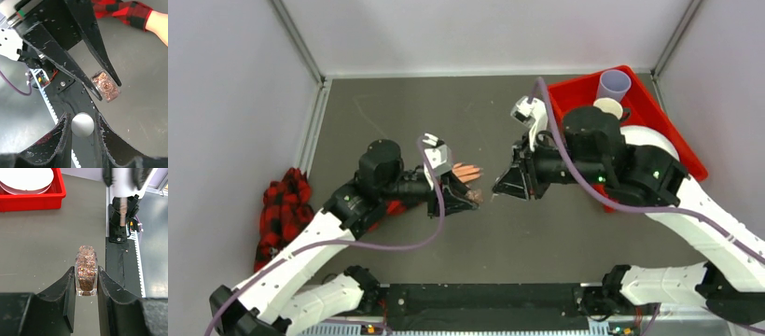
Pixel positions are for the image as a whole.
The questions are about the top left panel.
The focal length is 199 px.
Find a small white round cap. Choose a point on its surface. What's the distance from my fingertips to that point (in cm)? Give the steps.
Where the fingertips would meet: pixel (84, 115), depth ≈ 14.9 cm
Small white round cap: pixel (83, 124), depth ≈ 12.7 cm
Forward = object depth - fingertip depth = 12.7 - 14.9 = -2.2 cm
Right of the fingertips ≈ 0.0 cm
Down from the fingertips ≈ 0.3 cm
Straight-line distance = √(forward² + right² + down²) = √((-2.2)² + 0.0² + 0.3²) = 2.2 cm
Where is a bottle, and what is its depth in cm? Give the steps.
Location: (105, 86)
Edge pixels: (97, 73), (114, 98)
Size in the image = √((114 - 97)² + (98 - 73)²) = 30 px
Real size ≈ 3.4 cm
Depth = focal length × real size / size in the image = 199 × 3.4 / 30 = 22.6 cm
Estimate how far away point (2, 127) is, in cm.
65.4
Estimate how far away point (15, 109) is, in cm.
64.6
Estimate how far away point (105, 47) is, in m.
0.55
